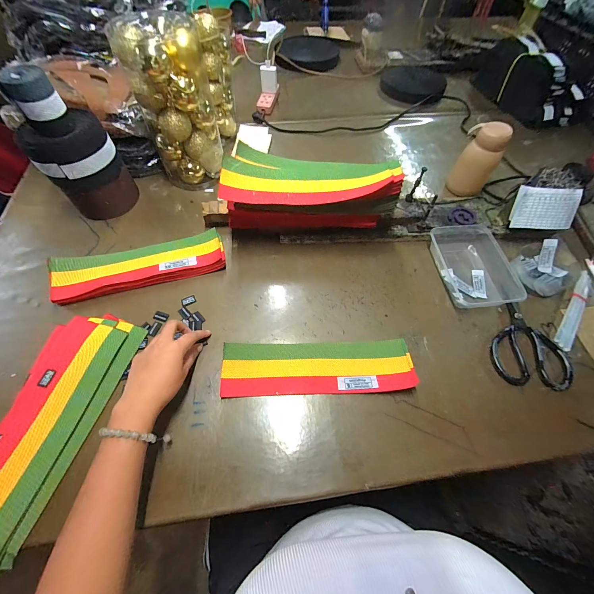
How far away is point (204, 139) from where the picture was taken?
574 mm

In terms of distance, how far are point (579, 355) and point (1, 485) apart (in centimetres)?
83.9

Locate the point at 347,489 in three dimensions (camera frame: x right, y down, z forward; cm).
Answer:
(6.5, 24.9, 35.6)

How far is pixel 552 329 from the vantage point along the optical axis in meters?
0.473

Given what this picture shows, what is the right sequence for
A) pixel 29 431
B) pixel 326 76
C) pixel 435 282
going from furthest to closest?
pixel 326 76, pixel 435 282, pixel 29 431

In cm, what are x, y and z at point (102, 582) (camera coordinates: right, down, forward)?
(-17.6, 25.8, 25.0)

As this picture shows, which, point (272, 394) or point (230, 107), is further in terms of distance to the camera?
point (230, 107)

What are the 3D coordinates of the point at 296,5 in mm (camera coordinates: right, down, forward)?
(-7, -1988, 1884)

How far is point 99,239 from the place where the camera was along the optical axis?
54.8cm

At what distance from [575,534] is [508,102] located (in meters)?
1.107

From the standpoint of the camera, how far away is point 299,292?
1.642 ft

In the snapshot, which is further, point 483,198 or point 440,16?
point 440,16

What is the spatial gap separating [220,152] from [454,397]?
2.152 feet

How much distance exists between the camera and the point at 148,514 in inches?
13.26

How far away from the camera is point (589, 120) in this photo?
2.737ft

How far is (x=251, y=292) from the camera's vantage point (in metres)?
0.499

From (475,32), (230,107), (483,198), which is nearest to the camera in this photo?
(483,198)

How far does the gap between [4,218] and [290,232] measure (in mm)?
576

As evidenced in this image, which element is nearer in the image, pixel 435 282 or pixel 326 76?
pixel 435 282

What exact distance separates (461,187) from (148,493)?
0.795m

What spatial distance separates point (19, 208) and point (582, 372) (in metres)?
1.082

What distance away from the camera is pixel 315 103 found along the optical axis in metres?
0.904

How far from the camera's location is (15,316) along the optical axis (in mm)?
463
